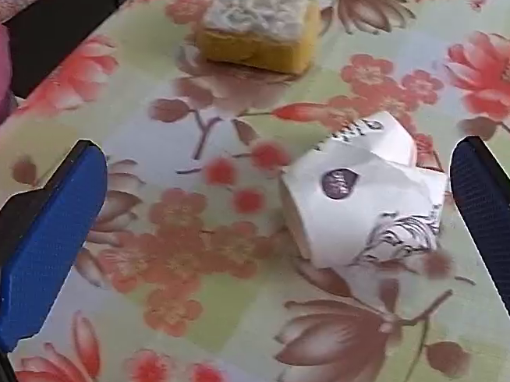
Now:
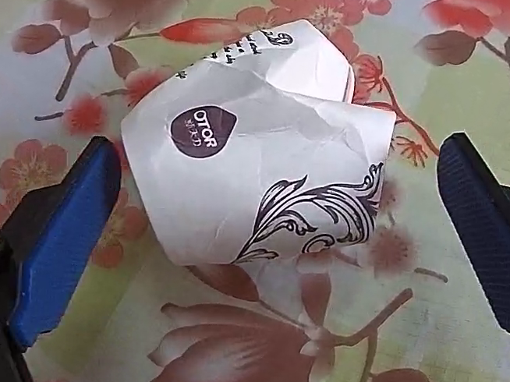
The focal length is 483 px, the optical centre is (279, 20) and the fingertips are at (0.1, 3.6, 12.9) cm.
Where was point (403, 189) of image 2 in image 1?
[446, 226]
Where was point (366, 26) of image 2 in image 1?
[420, 113]
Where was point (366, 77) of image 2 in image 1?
[421, 149]
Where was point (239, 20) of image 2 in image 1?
[330, 105]
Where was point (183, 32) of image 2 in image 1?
[289, 113]
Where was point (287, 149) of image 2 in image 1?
[386, 195]
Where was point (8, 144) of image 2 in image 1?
[155, 191]
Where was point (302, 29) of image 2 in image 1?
[386, 118]
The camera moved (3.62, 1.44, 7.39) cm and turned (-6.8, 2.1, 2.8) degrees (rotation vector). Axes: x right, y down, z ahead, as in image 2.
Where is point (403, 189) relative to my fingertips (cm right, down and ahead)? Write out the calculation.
Same point in image 1: (446, 226)
Lens distortion: too large to triangulate
Depth by eye ~ 14.6 cm
Right of the camera ~ 4.0 cm
Down from the camera ~ 5.5 cm
From the fingertips = (right, down, depth) - fingertips = (4.0, 5.5, 14.6) - (0.1, 3.6, 12.9) = (3.9, 1.9, 1.7) cm
Would the fingertips close on that exact spot? no
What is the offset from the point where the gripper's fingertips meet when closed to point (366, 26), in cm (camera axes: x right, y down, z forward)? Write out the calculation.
Same point in image 1: (420, 113)
Lens distortion: too large to triangulate
Depth by eye ~ 19.0 cm
Right of the camera = (x - centre x) * depth / focal length = (366 - 279) * 19.0 / 483 = 3.4 cm
Down from the camera = (y - centre y) * depth / focal length = (26 - 20) * 19.0 / 483 = 0.2 cm
From the fingertips = (right, down, depth) - fingertips = (3.4, 0.2, 19.0) - (0.1, 3.6, 12.9) = (3.3, -3.4, 6.1) cm
Would the fingertips close on that exact spot? no
